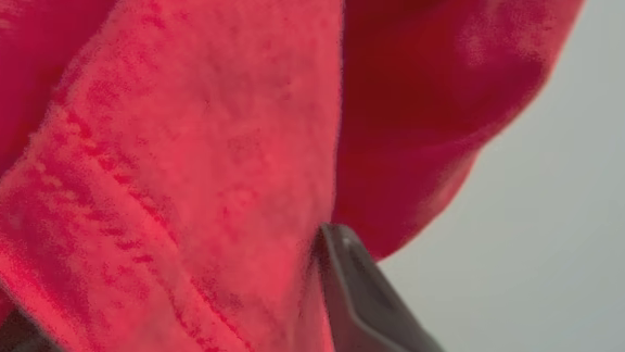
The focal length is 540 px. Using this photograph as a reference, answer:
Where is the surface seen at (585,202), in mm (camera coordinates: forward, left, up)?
(557, -248, -26)

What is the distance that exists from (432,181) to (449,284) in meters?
0.491

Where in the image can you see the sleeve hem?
[170,238]

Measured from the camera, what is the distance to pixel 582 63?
0.528m

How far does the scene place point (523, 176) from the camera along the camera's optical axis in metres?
0.565

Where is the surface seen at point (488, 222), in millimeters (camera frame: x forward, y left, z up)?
(583, -172, -47)

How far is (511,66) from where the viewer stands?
0.433 ft

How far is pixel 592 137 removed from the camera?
1.778ft

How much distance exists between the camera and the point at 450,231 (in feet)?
1.948

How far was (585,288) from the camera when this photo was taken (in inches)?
22.65

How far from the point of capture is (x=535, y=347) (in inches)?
23.65

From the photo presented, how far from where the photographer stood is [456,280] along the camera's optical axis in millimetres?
607
